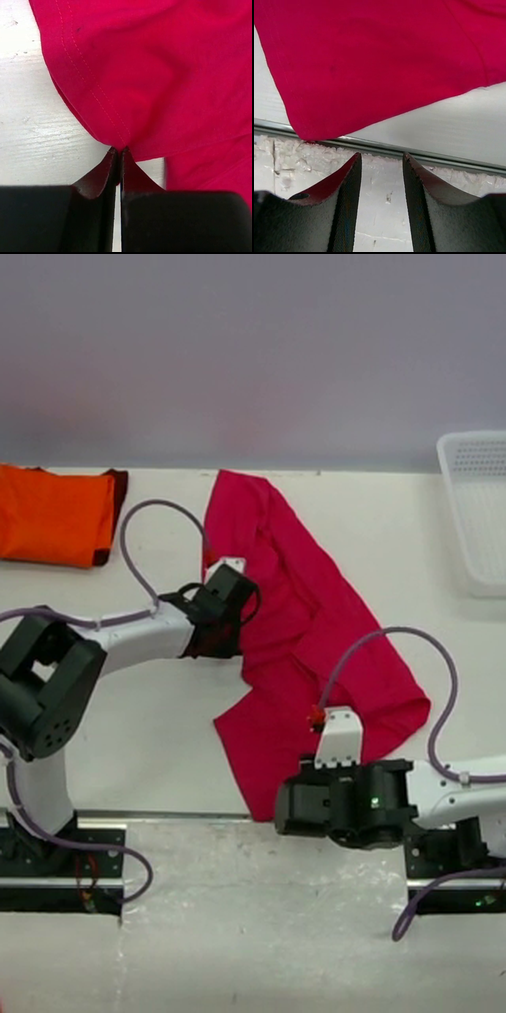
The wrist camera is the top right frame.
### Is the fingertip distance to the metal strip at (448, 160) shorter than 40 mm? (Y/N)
N

